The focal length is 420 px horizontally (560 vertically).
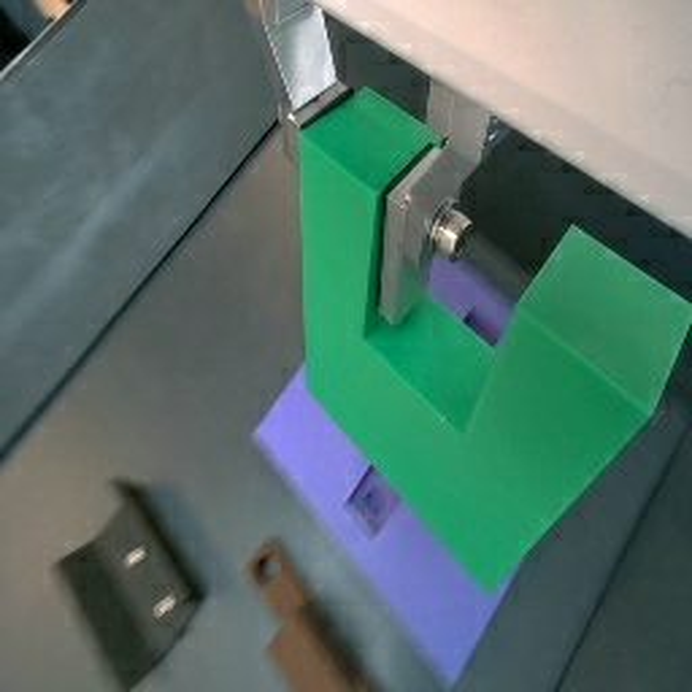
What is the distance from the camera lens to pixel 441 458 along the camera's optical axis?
0.140 m

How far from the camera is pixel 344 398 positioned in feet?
0.564

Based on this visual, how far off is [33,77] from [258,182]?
0.253 meters

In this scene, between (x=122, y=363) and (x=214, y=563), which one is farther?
(x=122, y=363)

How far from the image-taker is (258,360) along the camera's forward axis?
0.481 meters

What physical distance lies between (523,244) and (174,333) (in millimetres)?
412

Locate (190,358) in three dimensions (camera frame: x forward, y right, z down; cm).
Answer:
(49.3, -17.3, 1.1)

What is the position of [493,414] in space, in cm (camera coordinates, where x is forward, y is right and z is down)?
(11.4, 4.2, 1.4)

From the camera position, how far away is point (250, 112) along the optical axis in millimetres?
552

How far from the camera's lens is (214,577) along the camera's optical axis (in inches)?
16.67

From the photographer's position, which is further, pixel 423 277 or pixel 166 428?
pixel 166 428

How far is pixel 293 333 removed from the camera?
1.590ft

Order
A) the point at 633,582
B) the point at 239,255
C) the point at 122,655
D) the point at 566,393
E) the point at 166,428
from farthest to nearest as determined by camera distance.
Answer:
the point at 239,255 → the point at 166,428 → the point at 122,655 → the point at 633,582 → the point at 566,393

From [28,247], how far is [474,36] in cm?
54.8

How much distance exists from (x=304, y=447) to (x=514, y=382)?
30.6 centimetres

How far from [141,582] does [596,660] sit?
421 millimetres

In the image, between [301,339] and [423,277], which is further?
[301,339]

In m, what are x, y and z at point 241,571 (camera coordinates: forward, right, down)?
(0.422, -0.097, 0.171)

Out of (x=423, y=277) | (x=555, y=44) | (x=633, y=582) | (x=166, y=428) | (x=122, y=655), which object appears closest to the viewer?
(x=555, y=44)

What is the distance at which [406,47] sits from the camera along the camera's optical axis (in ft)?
0.260

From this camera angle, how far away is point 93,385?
1.642ft

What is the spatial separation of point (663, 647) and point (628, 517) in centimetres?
8.7

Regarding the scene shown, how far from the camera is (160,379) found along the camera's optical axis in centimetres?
49.1
